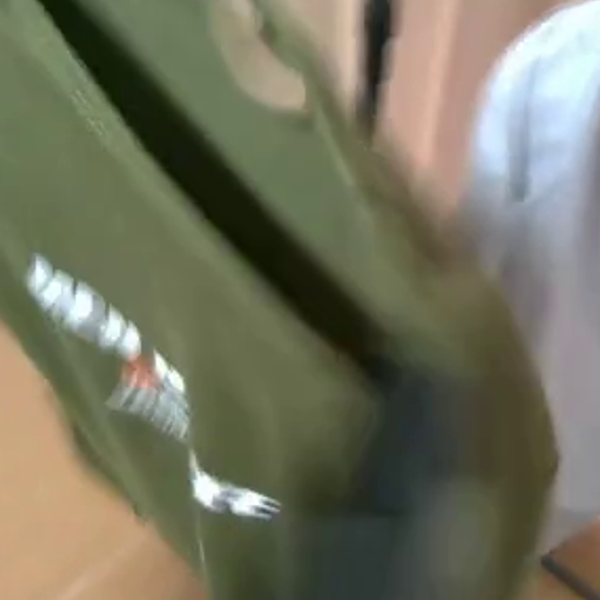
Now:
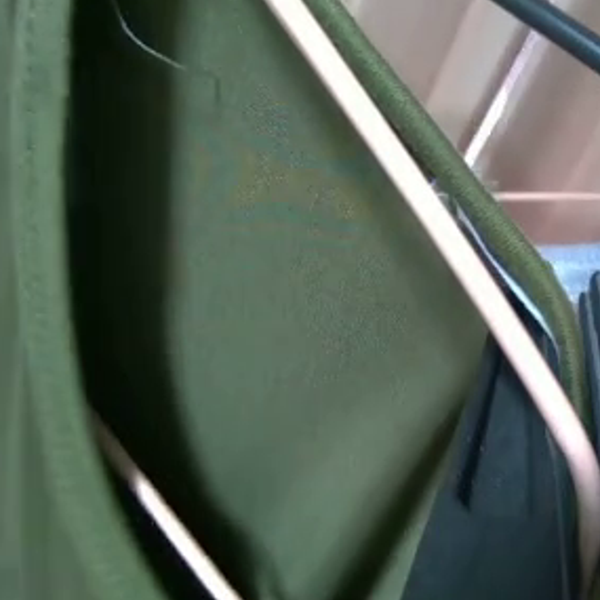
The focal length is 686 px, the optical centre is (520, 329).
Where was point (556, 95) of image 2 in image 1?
out of view
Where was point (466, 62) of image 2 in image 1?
out of view
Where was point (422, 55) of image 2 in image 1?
out of view
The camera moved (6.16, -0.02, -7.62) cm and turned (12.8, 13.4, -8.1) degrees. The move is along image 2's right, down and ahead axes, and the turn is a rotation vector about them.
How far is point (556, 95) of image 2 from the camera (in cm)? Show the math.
Match in image 1: out of view, so can't triangulate
Depth ~ 68.4 cm
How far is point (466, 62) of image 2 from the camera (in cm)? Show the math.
Match in image 1: out of view, so can't triangulate
Depth ~ 69.6 cm
